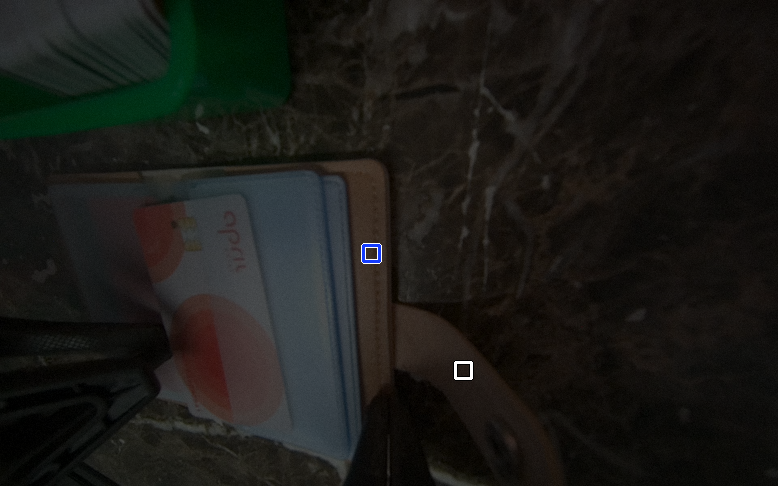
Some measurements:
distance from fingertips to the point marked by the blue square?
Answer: 5.2 cm
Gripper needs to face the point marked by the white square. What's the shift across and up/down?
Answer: right: 2.2 cm / up: 2.3 cm
